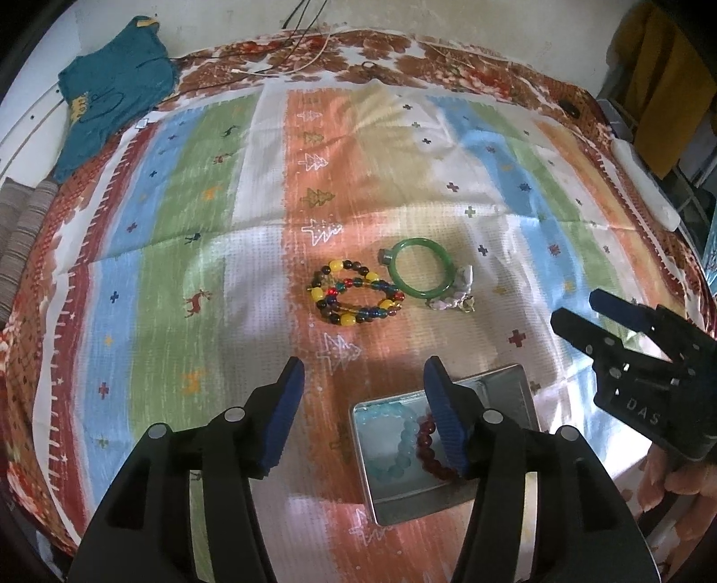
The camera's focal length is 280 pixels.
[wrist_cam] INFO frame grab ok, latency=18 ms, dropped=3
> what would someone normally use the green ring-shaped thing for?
wearing on the wrist
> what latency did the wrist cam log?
18 ms
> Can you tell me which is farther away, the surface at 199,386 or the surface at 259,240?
the surface at 259,240
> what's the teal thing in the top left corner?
a piece of cloth
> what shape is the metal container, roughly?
It's rectangular with rounded corners.
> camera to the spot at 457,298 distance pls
0.280 meters
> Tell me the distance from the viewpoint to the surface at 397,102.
0.443 meters
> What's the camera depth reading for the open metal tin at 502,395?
0.210 meters
